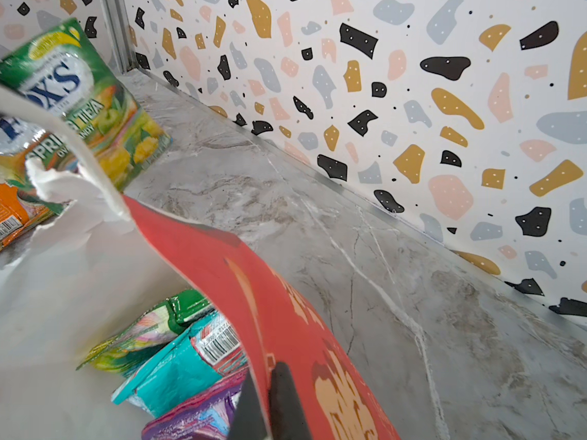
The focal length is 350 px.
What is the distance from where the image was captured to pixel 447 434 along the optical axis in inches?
13.91

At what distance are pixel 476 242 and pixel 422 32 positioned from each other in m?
0.266

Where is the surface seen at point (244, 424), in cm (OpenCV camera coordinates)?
(-1.1, 3.9, 7.5)

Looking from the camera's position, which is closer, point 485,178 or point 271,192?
point 485,178

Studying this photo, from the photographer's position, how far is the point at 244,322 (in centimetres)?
9.5

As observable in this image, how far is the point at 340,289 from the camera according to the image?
43.3 centimetres

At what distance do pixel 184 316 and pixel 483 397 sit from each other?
31.3 centimetres

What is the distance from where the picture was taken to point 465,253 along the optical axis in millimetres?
506

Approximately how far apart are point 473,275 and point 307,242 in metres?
0.215

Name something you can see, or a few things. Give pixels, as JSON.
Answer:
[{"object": "paper bag", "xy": [296, 306]}]

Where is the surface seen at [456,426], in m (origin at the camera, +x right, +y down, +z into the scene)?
(0.151, 0.179, 0.358)

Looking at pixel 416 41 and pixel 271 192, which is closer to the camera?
pixel 416 41

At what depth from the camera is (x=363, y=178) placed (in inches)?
21.31

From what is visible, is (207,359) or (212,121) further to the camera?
(212,121)

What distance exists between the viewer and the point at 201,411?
8.59 inches

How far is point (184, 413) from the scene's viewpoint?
0.224 meters

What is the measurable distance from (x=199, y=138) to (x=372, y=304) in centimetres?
37.4

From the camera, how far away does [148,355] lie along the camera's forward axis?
26.3cm
